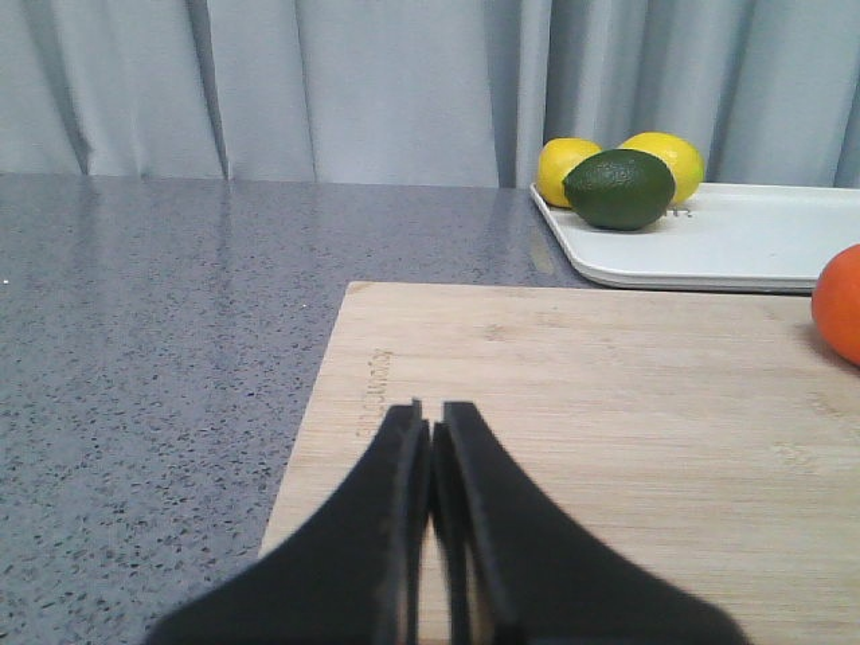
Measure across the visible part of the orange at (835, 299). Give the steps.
True size ≈ 4.8 cm
Opposite edges: (835, 255), (835, 352)
Size in pixels = 352 - 255 = 97 px
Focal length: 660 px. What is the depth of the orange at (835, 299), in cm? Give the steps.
Distance from the camera = focal length × true size / size in pixels = 660 × 4.8 / 97 = 32.7 cm
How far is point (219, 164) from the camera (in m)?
0.673
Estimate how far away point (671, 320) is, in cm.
34.8
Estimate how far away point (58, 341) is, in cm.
33.8
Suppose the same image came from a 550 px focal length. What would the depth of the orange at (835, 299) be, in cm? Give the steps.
Distance from the camera = focal length × true size / size in pixels = 550 × 4.8 / 97 = 27.2 cm
